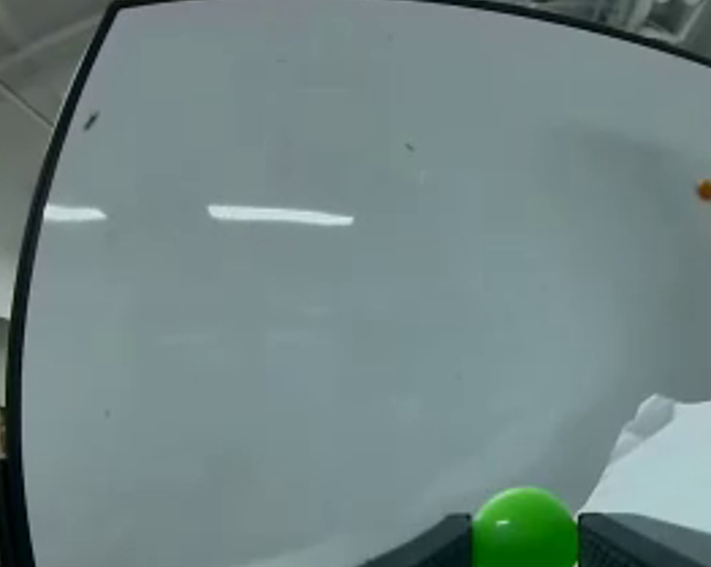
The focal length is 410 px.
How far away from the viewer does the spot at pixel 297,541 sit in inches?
13.2 in
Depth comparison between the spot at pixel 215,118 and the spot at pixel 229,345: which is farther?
the spot at pixel 215,118
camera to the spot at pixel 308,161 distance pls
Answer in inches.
17.5 in
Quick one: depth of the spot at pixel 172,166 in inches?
17.8 in
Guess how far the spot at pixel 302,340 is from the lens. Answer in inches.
15.3 in
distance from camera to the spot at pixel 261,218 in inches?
16.8 in
